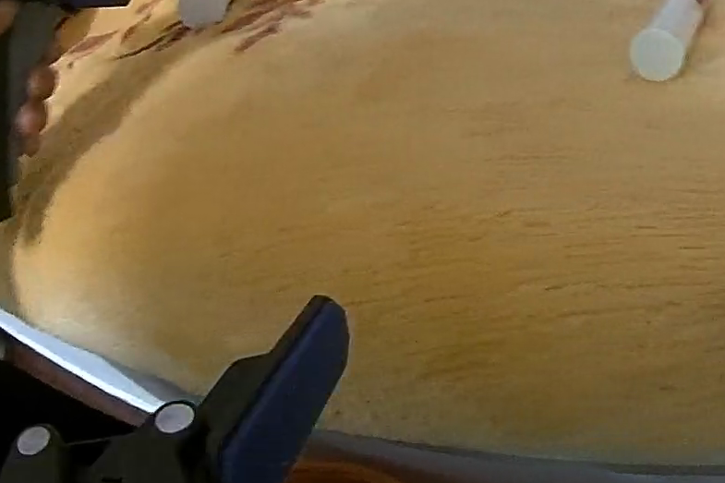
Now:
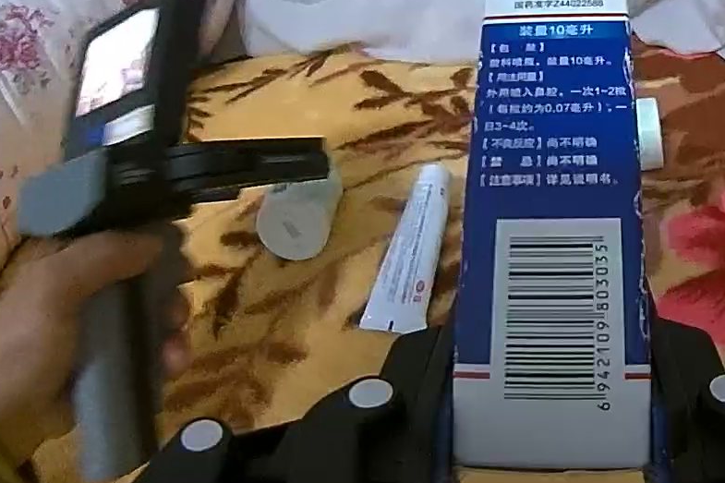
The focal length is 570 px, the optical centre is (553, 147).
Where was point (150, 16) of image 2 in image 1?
moved
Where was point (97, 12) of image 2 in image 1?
out of view
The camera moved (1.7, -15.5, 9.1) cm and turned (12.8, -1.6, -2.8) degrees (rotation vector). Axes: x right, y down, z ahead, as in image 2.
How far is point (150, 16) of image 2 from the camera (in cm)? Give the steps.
Same point in image 1: it moved, so can't triangulate
Estimated depth ~ 20.7 cm
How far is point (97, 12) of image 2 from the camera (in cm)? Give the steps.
Same point in image 1: out of view, so can't triangulate
Estimated depth ~ 42.4 cm
